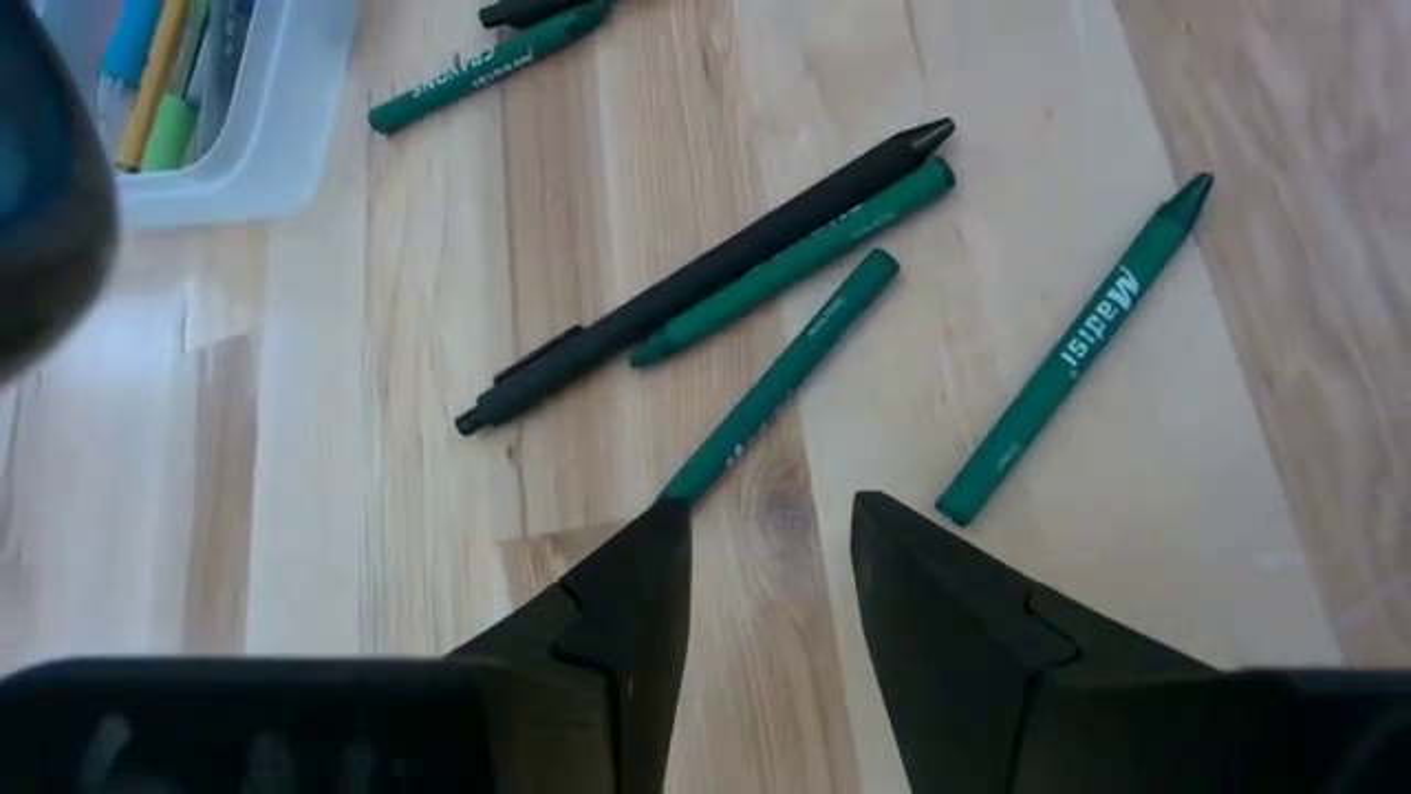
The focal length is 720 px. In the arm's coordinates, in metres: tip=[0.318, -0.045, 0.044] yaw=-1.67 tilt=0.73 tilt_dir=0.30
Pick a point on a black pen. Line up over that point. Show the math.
Black pen: pixel (706, 276)
Going straight down, the gripper lands at: (836, 560)
Gap right in the picture ≈ -0.026 m
Gap up in the picture ≈ 0.069 m
Picture right, in the arm's axes = (cos(yaw), sin(yaw)) = (cos(-1.67), sin(-1.67)) = (-0.099, -0.995)
Picture up, in the arm's axes = (-sin(yaw), cos(yaw)) = (0.995, -0.099)
Move = gap right × picture right + gap up × picture up = -0.026 × (-0.099, -0.995) + 0.069 × (0.995, -0.099) = (0.071, 0.019) m
Target = tip + move = (0.318, -0.045) + (0.071, 0.019) = (0.389, -0.026) m
Distance to move = √(0.071² + 0.019²) = 0.073 m
Already lined up (within 0.02 m)? 0.073 ≥ 0.02, so no
